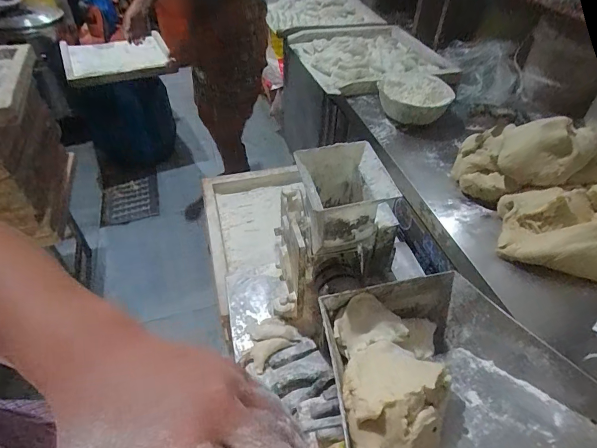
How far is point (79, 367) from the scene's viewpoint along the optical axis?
0.199 meters

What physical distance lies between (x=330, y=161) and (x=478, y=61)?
98.3 cm

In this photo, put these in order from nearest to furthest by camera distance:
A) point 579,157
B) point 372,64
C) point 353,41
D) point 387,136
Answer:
1. point 579,157
2. point 387,136
3. point 372,64
4. point 353,41

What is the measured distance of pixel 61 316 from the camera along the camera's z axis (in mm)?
226

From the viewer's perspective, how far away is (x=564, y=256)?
62.4 cm

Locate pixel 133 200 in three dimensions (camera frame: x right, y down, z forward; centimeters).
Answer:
(-88.5, -12.8, 206.4)

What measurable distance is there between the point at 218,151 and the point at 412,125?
1554mm

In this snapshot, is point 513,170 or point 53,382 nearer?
point 53,382

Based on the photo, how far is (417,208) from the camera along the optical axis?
830 mm

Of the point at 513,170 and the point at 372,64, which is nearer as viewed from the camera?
the point at 513,170

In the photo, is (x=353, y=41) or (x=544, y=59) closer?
(x=544, y=59)

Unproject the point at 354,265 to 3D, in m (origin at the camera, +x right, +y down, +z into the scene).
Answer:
(0.102, 0.076, 0.671)

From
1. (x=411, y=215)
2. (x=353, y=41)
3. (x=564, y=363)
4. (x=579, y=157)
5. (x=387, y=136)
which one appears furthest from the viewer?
(x=353, y=41)

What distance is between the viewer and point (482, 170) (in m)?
0.781

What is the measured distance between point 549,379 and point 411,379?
0.177 meters

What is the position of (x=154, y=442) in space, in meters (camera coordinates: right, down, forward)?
(-0.060, 0.092, 0.161)

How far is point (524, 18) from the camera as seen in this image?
1028mm

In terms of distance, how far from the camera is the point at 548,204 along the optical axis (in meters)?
0.657

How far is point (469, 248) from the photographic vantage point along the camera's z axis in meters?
0.700

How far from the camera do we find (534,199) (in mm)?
688

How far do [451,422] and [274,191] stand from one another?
84.2 centimetres

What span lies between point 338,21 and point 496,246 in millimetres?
1654

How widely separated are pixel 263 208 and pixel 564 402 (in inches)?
32.52
